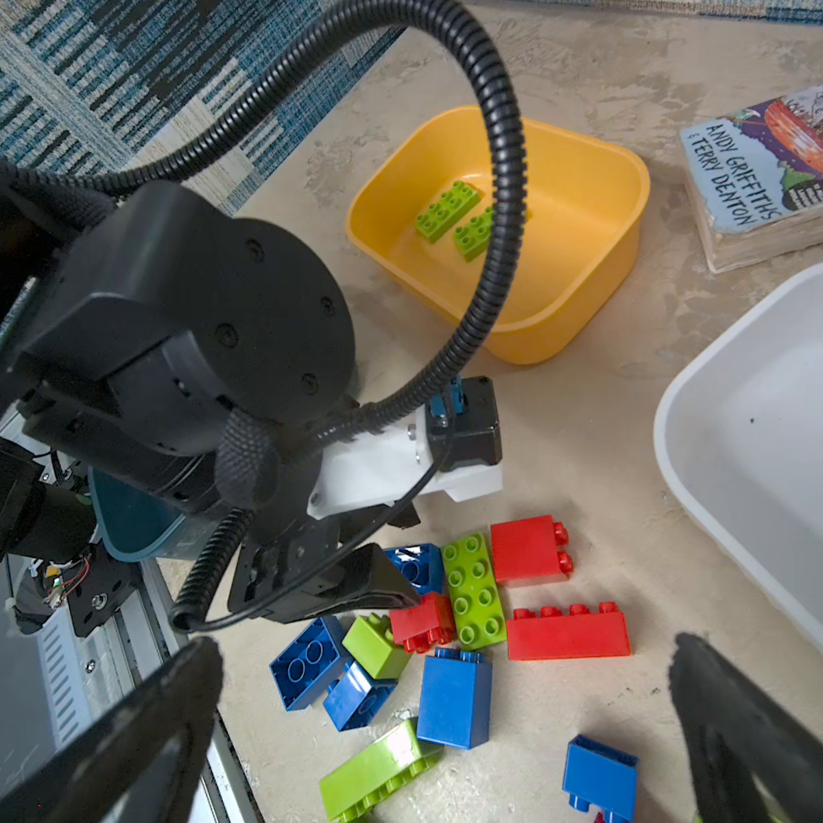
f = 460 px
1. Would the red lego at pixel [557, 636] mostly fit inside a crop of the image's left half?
no
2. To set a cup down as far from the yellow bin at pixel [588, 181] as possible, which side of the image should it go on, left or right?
left
